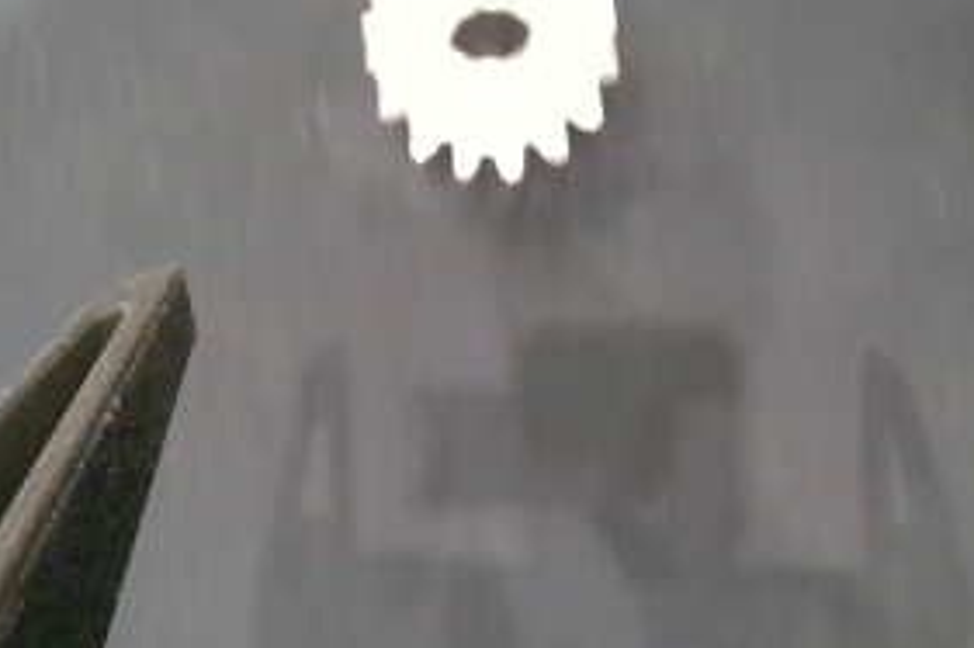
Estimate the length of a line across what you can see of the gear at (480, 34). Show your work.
Real size ≈ 4.2 cm
Edges: (365, 34), (611, 34)
Size in pixels = 611 - 365 = 246 px
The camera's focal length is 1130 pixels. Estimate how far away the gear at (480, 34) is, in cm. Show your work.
Depth = focal length · real size / size in pixels = 1130 · 4.2 / 246 = 19.3 cm
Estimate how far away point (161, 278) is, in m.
0.118
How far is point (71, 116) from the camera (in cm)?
21.1
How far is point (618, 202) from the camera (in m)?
0.212
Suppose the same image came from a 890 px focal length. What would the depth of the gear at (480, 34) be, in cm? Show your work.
Depth = focal length · real size / size in pixels = 890 · 4.2 / 246 = 15.2 cm
